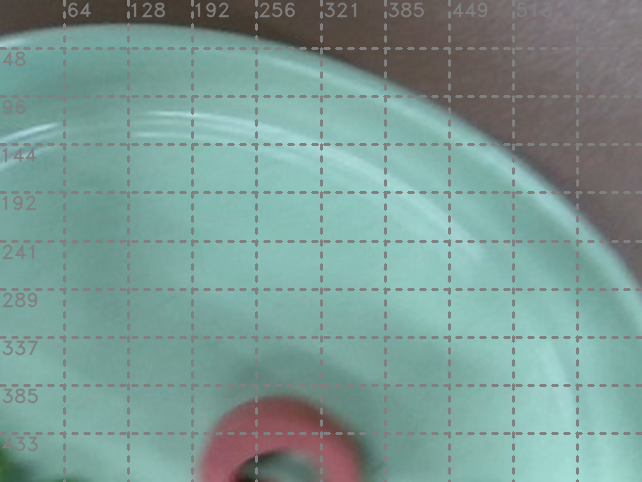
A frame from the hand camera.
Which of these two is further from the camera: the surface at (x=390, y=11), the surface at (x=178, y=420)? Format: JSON {"answer": "surface at (x=178, y=420)"}
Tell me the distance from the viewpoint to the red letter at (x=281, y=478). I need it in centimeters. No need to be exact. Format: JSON {"answer_cm": 17}
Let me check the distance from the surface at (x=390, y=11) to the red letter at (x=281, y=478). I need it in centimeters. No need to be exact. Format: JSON {"answer_cm": 9}
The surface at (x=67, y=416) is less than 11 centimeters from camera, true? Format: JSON {"answer": false}
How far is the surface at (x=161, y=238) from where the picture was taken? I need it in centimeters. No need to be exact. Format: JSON {"answer_cm": 16}
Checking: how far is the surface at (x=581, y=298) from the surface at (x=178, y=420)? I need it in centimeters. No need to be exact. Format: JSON {"answer_cm": 8}
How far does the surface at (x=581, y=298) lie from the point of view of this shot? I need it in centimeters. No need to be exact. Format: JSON {"answer_cm": 14}
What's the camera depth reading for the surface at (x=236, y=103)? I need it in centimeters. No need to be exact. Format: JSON {"answer_cm": 14}
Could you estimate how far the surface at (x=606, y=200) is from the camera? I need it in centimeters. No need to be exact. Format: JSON {"answer_cm": 15}
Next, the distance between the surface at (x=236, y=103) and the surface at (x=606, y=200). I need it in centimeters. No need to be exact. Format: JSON {"answer_cm": 7}
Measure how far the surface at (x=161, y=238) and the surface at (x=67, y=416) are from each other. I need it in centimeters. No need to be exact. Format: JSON {"answer_cm": 5}
